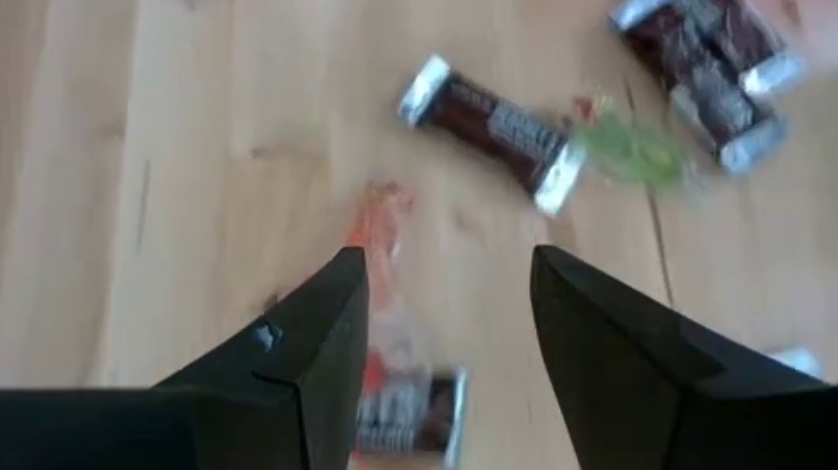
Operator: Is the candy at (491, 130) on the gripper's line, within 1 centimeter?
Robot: No
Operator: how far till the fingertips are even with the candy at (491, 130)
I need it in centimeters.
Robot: 12.8 centimeters
